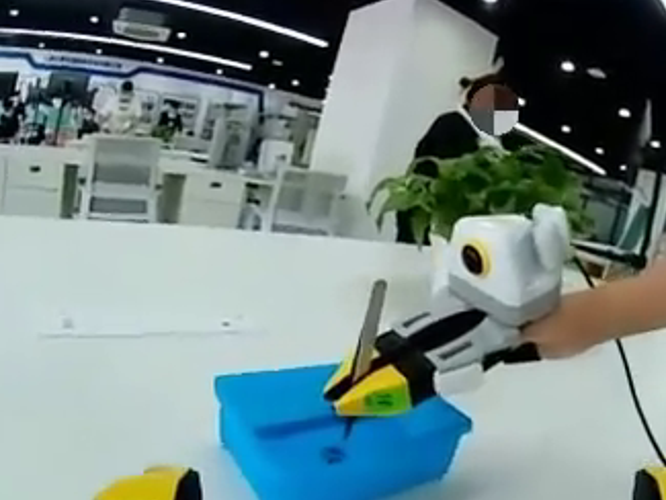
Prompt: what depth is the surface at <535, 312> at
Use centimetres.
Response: The depth is 27.6 centimetres.

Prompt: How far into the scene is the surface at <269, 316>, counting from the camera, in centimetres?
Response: Roughly 58.7 centimetres from the viewpoint.

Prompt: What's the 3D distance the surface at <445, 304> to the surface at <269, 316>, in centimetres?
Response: Somewhere around 32.2 centimetres.

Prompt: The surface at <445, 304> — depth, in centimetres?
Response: The surface at <445, 304> sits about 32.1 centimetres away.

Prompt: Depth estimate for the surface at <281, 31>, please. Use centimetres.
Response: Estimated at 498.3 centimetres.

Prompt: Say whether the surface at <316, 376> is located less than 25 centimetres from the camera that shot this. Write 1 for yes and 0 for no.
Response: 0

